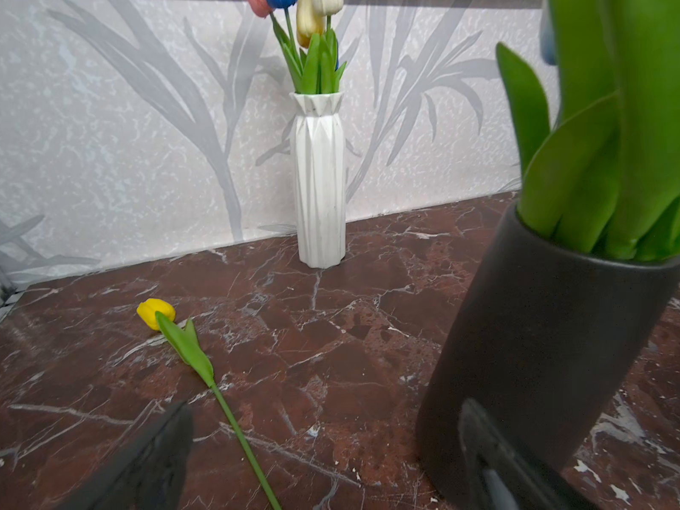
Q: A cursor meant for the white vase at (320, 188) was placed on the black vase at (558, 314) by mistake. Which direction, as seen in this photo, corrects it: left or right?
A: Left
Q: In the camera image, is it false that the black vase at (558, 314) isn't on the white vase at (320, 188)'s right?
A: Yes
Q: If this image loads line by line from the top down, which of the black vase at (558, 314) or the white vase at (320, 188) appears on screen first?
A: The white vase
Q: After exchanging the positions of the black vase at (558, 314) and the white vase at (320, 188), would the camera see the white vase at (320, 188) as the more distant of the two?
A: No
